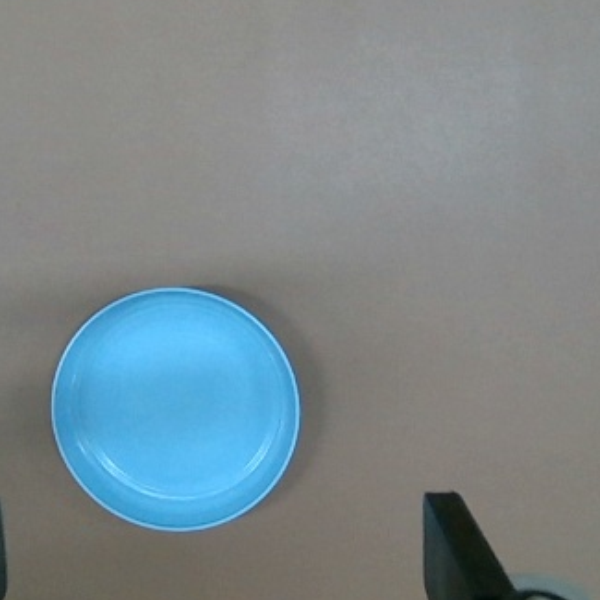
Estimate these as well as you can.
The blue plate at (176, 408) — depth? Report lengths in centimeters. 58.4
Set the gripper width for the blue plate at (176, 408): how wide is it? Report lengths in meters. 0.198
